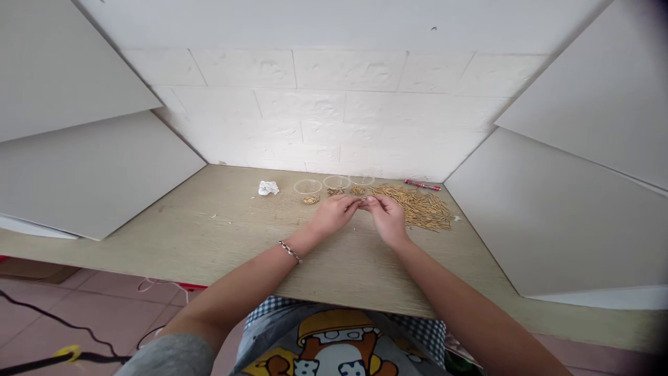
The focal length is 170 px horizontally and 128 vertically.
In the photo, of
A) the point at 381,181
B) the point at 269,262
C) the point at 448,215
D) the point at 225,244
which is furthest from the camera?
the point at 381,181

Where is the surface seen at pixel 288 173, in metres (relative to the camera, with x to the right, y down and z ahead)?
(-0.128, -0.070, 0.546)

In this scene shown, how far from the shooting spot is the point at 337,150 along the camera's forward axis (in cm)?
46.7

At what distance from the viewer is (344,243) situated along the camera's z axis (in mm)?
336

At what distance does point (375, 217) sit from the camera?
0.942 feet

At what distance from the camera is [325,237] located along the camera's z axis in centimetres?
29.1

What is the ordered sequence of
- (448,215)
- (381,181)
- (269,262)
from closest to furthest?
(269,262), (448,215), (381,181)

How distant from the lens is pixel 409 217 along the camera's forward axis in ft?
1.292

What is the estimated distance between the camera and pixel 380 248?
0.329 m

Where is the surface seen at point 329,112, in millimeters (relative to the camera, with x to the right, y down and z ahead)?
(3, -231, 378)

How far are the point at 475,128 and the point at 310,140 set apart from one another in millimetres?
381

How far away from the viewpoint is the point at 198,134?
0.491m

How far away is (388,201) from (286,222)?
0.229 m

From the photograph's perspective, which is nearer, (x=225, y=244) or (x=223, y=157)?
(x=225, y=244)

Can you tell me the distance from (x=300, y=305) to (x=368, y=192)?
39.5 cm

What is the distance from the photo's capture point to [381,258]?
1.025ft

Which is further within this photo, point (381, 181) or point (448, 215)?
point (381, 181)

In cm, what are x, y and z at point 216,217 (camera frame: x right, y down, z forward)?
(-26.4, 8.7, 39.1)

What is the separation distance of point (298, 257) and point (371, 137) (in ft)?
1.259

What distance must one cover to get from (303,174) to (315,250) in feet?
1.029

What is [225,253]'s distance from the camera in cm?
31.8

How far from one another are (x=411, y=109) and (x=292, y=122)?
27.1 centimetres
